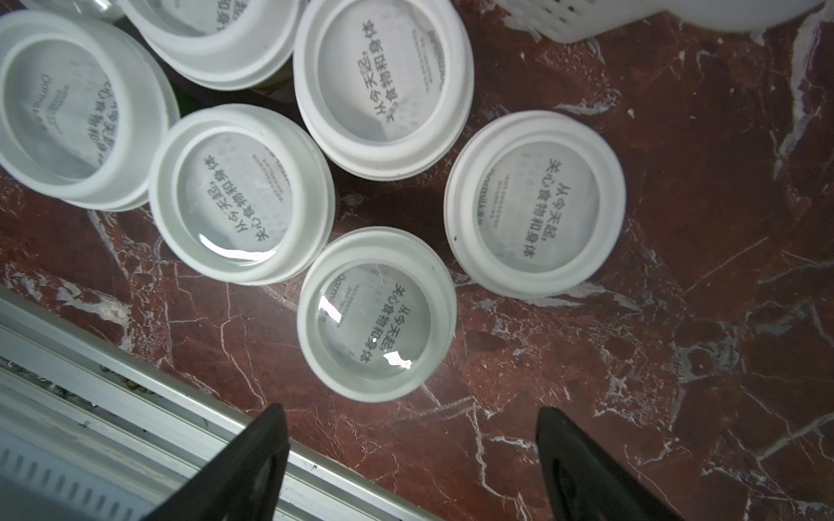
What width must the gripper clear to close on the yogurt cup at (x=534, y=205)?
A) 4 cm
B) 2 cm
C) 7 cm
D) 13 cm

C

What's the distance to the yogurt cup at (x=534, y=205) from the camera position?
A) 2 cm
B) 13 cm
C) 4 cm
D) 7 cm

B

